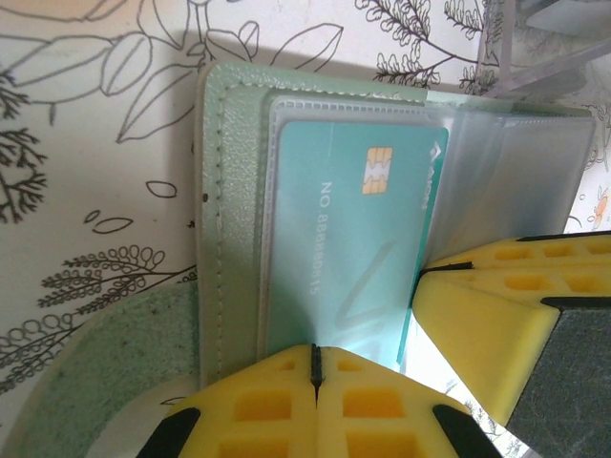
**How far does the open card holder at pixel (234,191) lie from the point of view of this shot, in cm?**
Looking through the camera, the open card holder at pixel (234,191) is about 7.1 cm away.

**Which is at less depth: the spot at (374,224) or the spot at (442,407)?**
Of the spot at (374,224) and the spot at (442,407), nearest the camera position is the spot at (442,407).

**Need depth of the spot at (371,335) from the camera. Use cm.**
The range from the camera to the spot at (371,335) is 11.0 cm.

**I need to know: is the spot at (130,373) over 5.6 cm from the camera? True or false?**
True

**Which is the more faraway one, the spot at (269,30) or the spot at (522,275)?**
Of the spot at (269,30) and the spot at (522,275), the more remote from the camera is the spot at (522,275).

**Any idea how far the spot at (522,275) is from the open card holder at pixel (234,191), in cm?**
The vector from the spot at (522,275) to the open card holder at pixel (234,191) has a length of 8.0 cm.

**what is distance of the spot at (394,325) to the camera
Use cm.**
From where the picture was taken, the spot at (394,325) is about 11.6 cm away.

